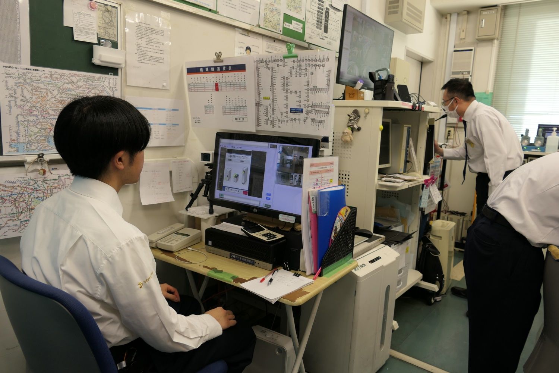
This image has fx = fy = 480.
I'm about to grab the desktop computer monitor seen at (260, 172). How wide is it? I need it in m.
0.46

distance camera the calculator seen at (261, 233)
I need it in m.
1.91

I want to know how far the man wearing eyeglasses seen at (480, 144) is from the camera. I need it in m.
3.31

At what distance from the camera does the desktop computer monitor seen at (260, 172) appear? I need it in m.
2.05

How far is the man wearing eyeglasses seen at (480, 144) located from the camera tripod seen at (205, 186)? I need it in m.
2.05

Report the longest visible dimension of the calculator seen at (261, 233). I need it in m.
0.17

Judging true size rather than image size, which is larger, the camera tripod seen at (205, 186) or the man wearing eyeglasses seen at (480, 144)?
man wearing eyeglasses

